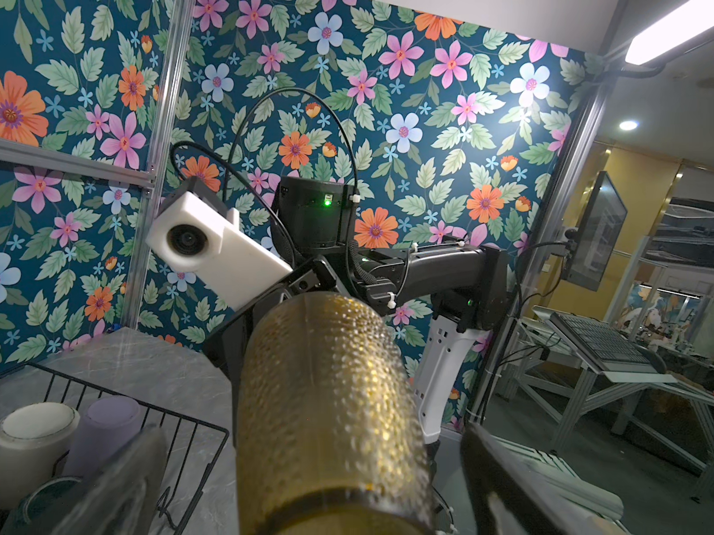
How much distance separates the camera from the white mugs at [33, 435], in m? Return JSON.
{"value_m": 0.312}
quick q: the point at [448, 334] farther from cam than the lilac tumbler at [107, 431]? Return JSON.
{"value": true}
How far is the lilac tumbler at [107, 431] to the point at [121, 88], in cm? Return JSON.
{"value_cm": 67.8}
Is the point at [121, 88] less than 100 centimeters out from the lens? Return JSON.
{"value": true}
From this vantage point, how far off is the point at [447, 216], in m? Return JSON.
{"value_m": 0.848}
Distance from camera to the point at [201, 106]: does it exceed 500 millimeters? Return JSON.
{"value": true}
